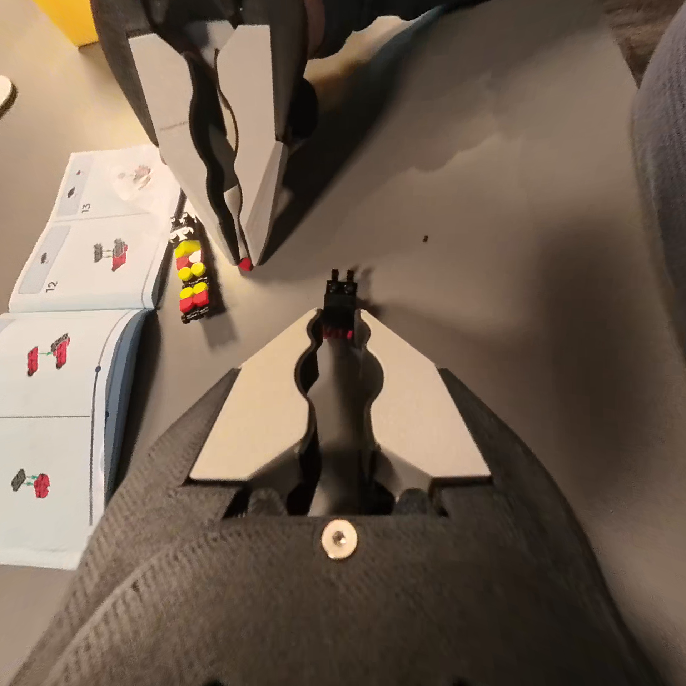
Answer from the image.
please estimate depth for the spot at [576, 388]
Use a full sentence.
The depth of the spot at [576, 388] is 13.2 cm.
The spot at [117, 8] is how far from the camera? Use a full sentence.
Relative to the camera, the spot at [117, 8] sits at a depth of 12.3 cm.
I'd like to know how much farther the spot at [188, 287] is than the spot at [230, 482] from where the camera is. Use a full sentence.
In this image, the spot at [188, 287] is behind the spot at [230, 482] by roughly 10.3 cm.
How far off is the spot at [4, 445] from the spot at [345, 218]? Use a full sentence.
The actual distance between the spot at [345, 218] and the spot at [4, 445] is close to 21.9 cm.
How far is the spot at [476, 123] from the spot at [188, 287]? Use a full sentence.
A straight line from the spot at [476, 123] to the spot at [188, 287] would be 20.7 cm long.
